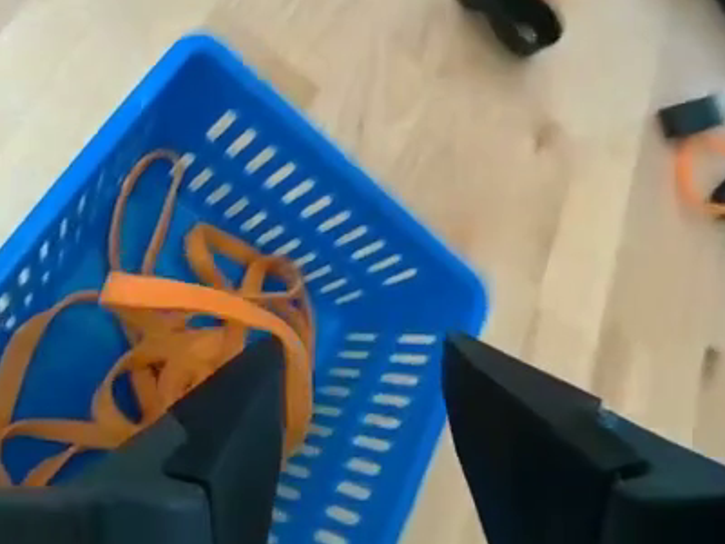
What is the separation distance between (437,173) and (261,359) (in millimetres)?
184

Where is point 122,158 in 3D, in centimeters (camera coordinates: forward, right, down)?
(14.1, -6.0, -2.8)

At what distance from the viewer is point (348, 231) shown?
175 millimetres

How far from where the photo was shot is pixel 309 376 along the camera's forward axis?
0.617 feet

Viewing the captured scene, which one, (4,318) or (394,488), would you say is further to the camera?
(394,488)

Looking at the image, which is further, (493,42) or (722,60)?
(722,60)

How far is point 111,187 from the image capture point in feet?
0.51

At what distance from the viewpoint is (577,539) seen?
2.59 inches

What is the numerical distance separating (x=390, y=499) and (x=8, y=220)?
13.0 centimetres

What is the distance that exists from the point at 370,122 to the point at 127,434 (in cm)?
15.2

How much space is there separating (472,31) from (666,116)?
0.530 feet

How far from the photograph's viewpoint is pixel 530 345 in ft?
0.91

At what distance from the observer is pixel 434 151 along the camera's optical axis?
259 mm

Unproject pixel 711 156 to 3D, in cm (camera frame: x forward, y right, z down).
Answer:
(41.0, 23.0, -7.7)

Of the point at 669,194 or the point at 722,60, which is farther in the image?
the point at 722,60

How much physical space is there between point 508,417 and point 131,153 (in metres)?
0.12

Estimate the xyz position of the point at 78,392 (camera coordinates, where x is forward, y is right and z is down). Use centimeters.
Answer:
(15.6, -7.9, 3.4)

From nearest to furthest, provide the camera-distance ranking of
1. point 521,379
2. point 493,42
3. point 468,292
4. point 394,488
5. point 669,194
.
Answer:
point 521,379, point 394,488, point 468,292, point 493,42, point 669,194

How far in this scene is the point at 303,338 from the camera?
19.7cm

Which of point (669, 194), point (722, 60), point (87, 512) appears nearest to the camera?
point (87, 512)

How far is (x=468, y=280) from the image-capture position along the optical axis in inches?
7.02

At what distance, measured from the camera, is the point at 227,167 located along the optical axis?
16.8cm

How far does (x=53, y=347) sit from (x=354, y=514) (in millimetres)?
93
